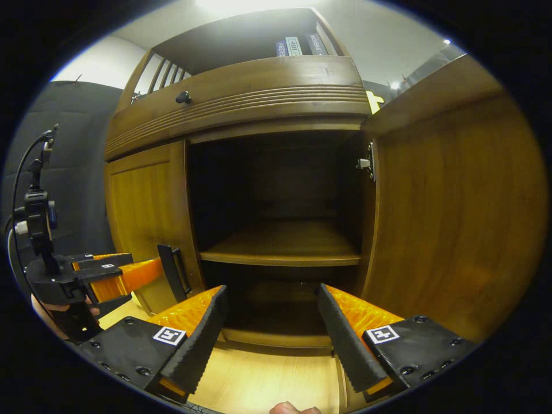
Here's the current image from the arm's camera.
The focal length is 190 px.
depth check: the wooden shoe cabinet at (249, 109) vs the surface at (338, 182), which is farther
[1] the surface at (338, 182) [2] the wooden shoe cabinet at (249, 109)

1

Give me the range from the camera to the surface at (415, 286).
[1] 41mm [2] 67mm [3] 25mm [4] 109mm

4

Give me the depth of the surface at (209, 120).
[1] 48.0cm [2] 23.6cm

2

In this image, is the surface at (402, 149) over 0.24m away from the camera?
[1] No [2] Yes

1

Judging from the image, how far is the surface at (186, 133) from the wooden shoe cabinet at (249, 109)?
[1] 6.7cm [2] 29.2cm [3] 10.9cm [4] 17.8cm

3

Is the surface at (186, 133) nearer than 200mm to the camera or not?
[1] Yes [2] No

2

